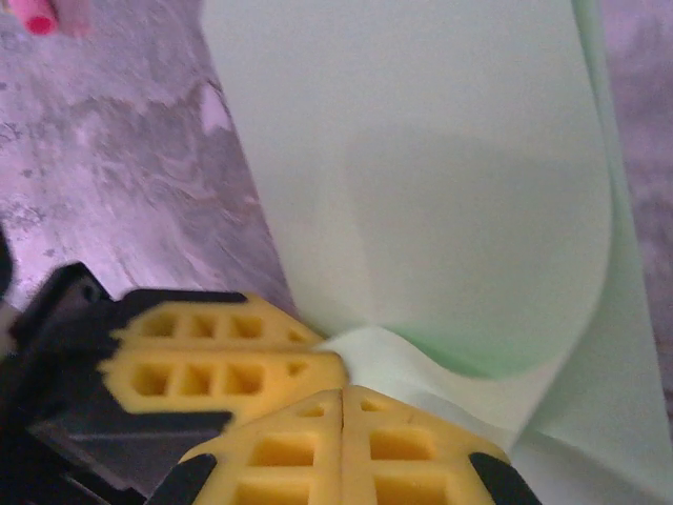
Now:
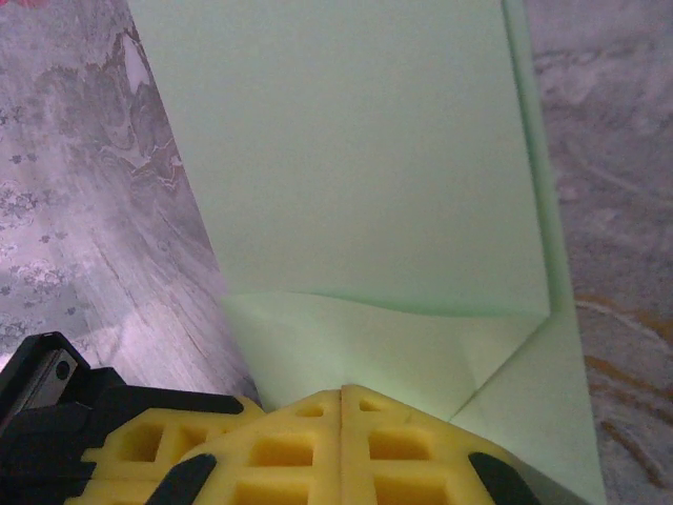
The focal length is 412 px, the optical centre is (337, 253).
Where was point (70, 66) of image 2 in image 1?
[126, 99]
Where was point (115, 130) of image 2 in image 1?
[173, 163]
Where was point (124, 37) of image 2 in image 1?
[206, 86]
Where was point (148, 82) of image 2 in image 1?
[228, 127]
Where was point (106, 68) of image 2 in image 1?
[175, 108]
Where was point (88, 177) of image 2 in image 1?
[125, 200]
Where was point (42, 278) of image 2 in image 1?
hidden
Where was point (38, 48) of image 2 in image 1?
[84, 78]
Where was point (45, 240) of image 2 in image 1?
[50, 254]
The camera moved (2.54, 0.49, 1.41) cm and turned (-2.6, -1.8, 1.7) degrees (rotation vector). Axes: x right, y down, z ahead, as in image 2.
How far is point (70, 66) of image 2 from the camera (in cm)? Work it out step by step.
Match in image 1: (126, 99)
Lens distortion: small
Corrected for the turn = (126, 99) rotated by (2.6, 1.8, -1.7) degrees = (134, 86)
Parallax in x = 134 - 70 = 64 px
Pixels from centre = 134 - 337 = -203 px
Depth = (focal length * move right - pixels from centre * move ahead) / parallax = (412 * 2.54 - (-203) * 1.41) / 64 = (1046.48 - (-286.23)) / 64 = 1332.71 / 64 = 20.8 cm
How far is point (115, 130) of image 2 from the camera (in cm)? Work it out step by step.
Match in image 1: (173, 163)
Lens distortion: small
Corrected for the turn = (173, 163) rotated by (2.6, 1.8, -1.7) degrees = (183, 149)
Parallax in x = 183 - 115 = 68 px
Pixels from centre = 183 - 337 = -154 px
Depth = (focal length * move right - pixels from centre * move ahead) / parallax = (412 * 2.54 - (-154) * 1.41) / 68 = (1046.48 - (-217.14)) / 68 = 1263.62 / 68 = 18.6 cm
